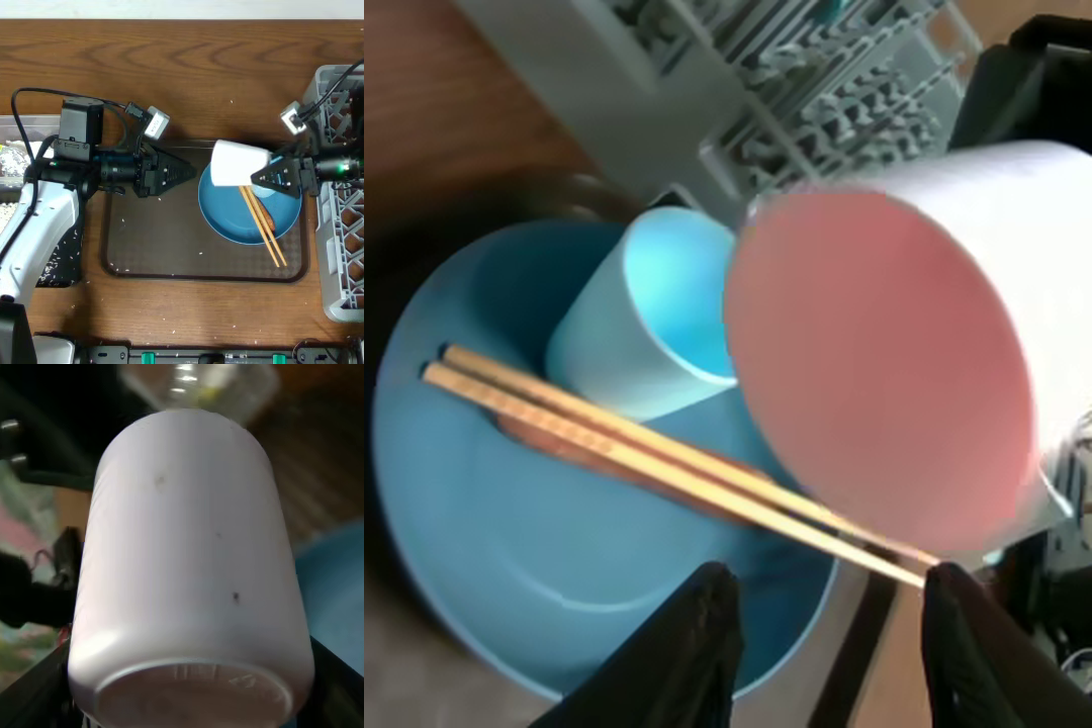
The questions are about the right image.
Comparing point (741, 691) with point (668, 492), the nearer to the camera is point (741, 691).
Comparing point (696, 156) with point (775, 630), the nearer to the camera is point (775, 630).
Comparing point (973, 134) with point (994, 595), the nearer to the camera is point (973, 134).
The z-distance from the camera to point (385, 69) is 0.326m.
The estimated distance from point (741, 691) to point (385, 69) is 0.314m.
